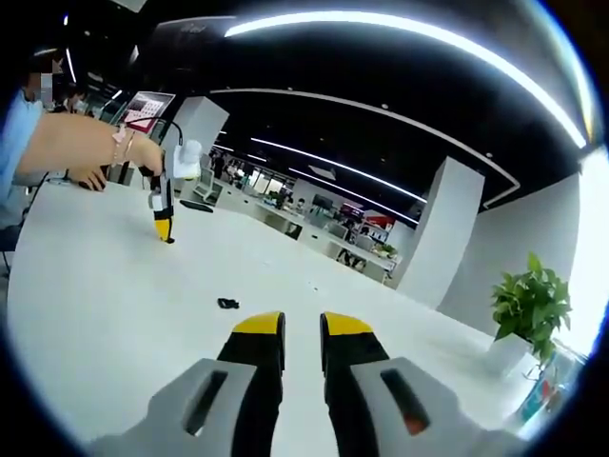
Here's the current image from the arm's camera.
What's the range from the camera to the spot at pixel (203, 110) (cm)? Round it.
roughly 398 cm

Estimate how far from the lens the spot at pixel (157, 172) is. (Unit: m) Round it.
roughly 0.30 m

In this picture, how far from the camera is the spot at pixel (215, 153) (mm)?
roughly 4852 mm

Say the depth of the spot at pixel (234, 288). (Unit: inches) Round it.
roughly 13 in

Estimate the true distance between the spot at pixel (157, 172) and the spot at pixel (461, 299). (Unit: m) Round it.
roughly 3.94 m

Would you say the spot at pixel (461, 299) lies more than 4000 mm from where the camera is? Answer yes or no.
no

